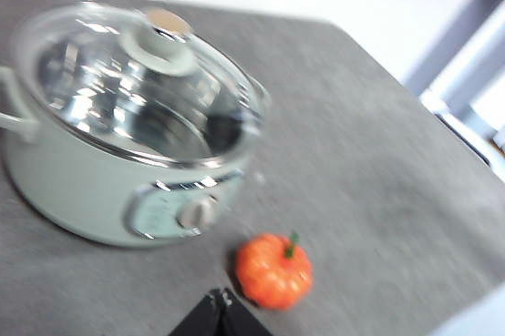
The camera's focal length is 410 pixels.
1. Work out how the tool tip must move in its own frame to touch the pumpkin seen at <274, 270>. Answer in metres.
Move the gripper 0.057 metres right, 0.130 metres down and 0.270 metres forward.
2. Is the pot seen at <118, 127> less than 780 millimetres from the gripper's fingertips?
yes
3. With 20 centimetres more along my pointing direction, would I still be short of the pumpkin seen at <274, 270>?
yes
